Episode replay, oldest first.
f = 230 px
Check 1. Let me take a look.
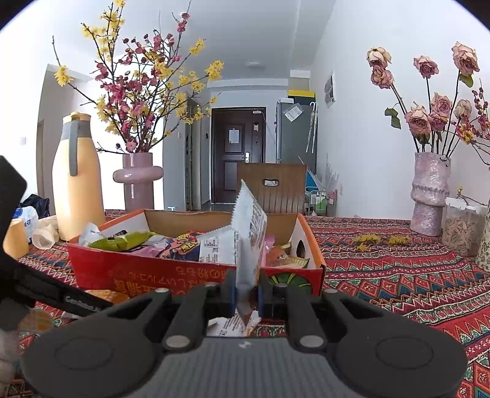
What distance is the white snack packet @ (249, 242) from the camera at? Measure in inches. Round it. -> The depth of the white snack packet @ (249, 242) is 4in.
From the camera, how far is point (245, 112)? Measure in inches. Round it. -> The distance between the camera and point (245, 112) comes out to 175in.
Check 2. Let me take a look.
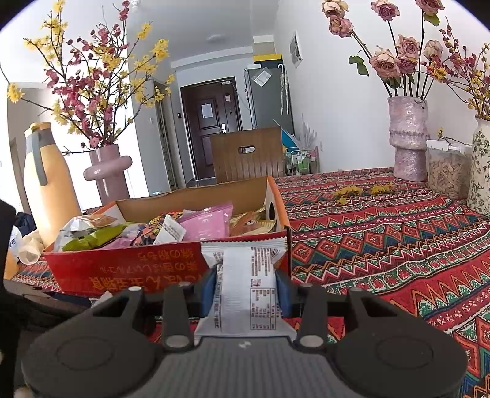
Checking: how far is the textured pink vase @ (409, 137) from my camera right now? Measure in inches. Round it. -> The z-distance from the camera to the textured pink vase @ (409, 137) is 18in.
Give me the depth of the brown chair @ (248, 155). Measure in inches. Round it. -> In camera coordinates, the brown chair @ (248, 155) has a depth of 47in.
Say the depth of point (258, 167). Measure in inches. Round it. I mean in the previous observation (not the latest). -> Point (258, 167) appears at a camera distance of 49in.
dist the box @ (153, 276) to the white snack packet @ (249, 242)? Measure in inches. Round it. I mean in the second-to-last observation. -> The direct distance between the box @ (153, 276) and the white snack packet @ (249, 242) works out to 6in.
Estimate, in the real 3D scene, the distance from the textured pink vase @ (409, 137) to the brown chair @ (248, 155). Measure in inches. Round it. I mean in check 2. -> Going straight from the textured pink vase @ (409, 137) to the brown chair @ (248, 155) covers 33in.
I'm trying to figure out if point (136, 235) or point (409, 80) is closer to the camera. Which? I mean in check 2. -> Of point (136, 235) and point (409, 80), nearest the camera position is point (136, 235).
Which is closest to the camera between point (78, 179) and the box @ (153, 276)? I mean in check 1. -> Of the two, point (78, 179) and the box @ (153, 276), the one nearest the camera is the box @ (153, 276).
